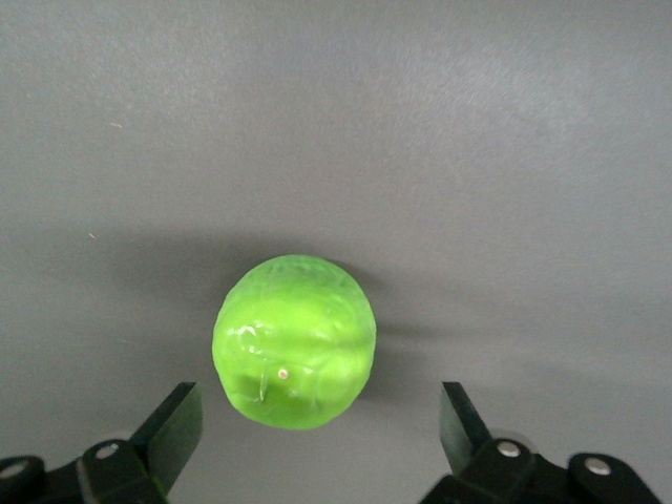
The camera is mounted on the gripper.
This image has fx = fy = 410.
Between point (476, 39) and point (282, 399), the nearer to the camera turns out to be point (282, 399).
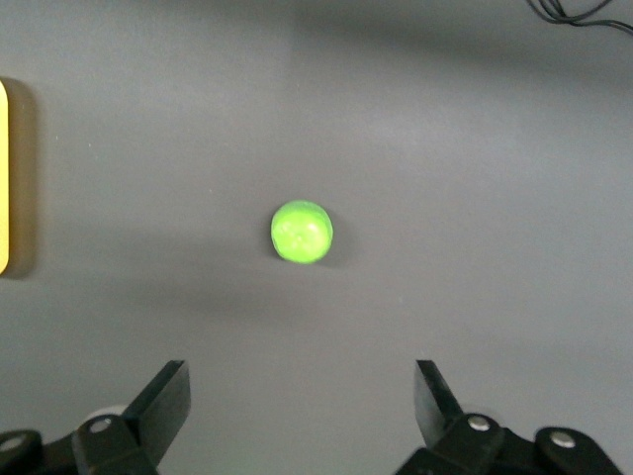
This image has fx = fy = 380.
Between point (335, 156) and point (131, 414), the nearer to the camera turns out to be point (131, 414).
